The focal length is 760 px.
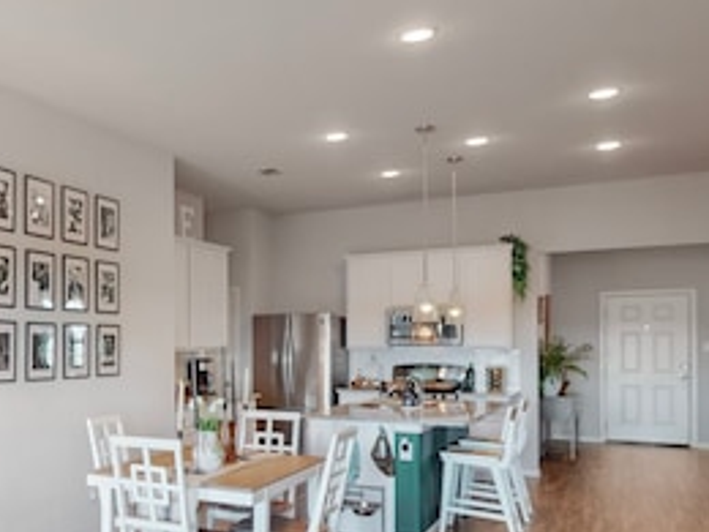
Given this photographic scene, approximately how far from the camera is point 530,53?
14.8ft

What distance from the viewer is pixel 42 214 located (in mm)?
4580

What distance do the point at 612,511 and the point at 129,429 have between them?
4054 millimetres

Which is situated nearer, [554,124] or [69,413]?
[69,413]

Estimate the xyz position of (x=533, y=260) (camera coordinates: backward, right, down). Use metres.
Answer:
(-8.38, 1.69, -0.01)

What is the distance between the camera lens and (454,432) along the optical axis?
6.39 meters

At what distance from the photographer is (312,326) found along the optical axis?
27.6 ft

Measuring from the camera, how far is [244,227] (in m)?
8.76

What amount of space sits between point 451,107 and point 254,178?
2.38m

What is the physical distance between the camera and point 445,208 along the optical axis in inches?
342

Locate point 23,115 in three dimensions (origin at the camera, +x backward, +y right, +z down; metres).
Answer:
(-4.50, -2.06, -0.94)

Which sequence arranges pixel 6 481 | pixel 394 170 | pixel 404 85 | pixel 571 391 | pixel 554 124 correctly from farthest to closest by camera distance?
pixel 571 391 → pixel 394 170 → pixel 554 124 → pixel 404 85 → pixel 6 481

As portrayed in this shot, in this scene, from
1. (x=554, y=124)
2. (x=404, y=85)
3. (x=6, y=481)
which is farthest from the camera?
(x=554, y=124)

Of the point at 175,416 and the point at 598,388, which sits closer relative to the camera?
the point at 175,416

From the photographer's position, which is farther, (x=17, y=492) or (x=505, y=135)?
(x=505, y=135)

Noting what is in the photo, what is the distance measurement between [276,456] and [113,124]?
2604 millimetres

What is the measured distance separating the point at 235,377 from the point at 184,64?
476cm

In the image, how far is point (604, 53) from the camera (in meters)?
4.61

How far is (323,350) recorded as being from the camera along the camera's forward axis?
27.5ft

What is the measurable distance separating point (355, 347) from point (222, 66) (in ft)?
15.5

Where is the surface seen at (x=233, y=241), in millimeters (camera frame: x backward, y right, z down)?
(-8750, -1442, -274)

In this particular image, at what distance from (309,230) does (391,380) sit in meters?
2.01

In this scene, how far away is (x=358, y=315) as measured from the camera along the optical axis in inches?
334
